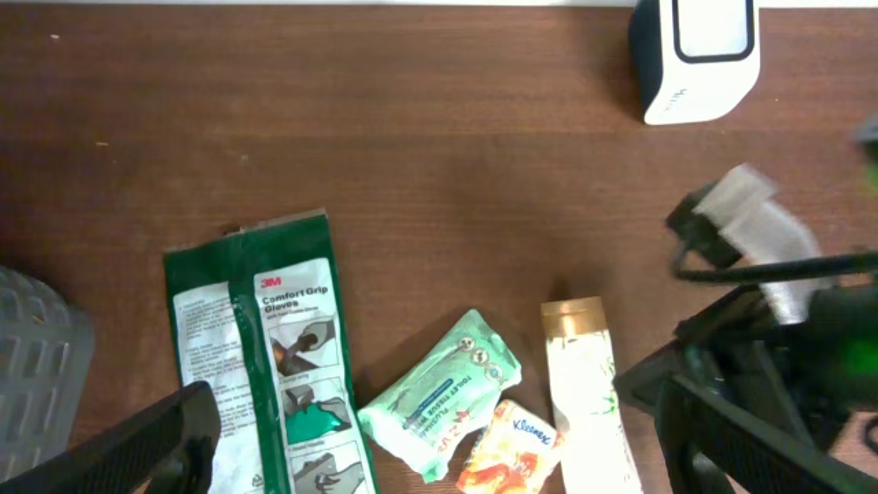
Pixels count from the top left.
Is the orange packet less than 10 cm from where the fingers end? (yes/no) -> No
